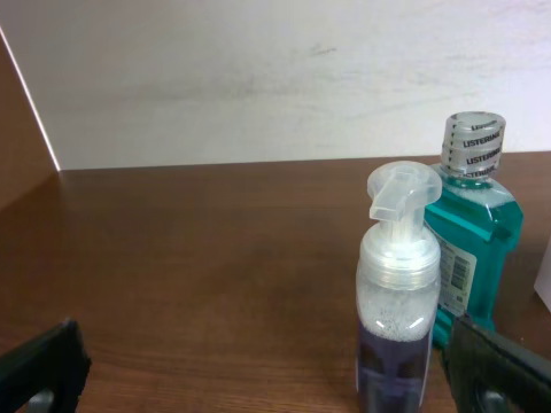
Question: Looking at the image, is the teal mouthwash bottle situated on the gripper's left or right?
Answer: Right

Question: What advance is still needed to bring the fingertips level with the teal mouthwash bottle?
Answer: 0.129 metres

